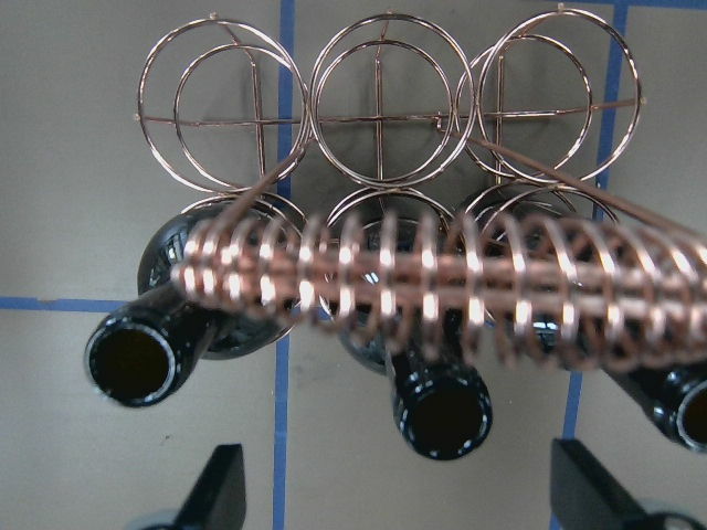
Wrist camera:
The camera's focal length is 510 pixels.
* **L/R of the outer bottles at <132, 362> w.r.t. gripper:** left
